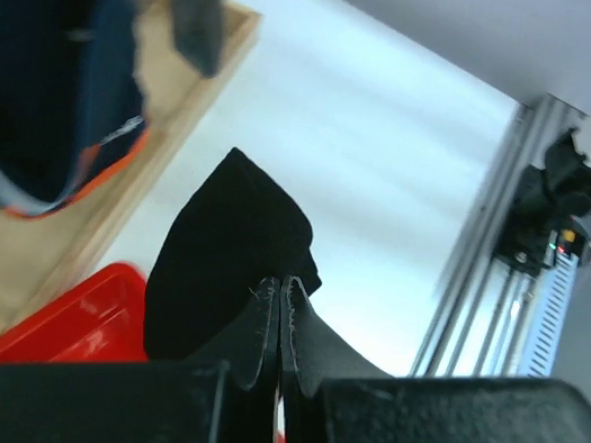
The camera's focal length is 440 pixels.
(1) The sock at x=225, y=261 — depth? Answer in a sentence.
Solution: The estimated depth of the sock at x=225, y=261 from the camera is 16.5 centimeters.
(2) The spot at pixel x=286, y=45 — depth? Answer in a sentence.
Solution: The estimated depth of the spot at pixel x=286, y=45 from the camera is 74.7 centimeters.
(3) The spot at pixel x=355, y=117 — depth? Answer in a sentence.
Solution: The estimated depth of the spot at pixel x=355, y=117 from the camera is 70.0 centimeters.
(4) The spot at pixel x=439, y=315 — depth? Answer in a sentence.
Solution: The estimated depth of the spot at pixel x=439, y=315 from the camera is 55.4 centimeters.
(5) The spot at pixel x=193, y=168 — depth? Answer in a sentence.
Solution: The estimated depth of the spot at pixel x=193, y=168 from the camera is 57.7 centimeters.
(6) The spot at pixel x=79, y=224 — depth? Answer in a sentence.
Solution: The estimated depth of the spot at pixel x=79, y=224 from the camera is 49.3 centimeters.
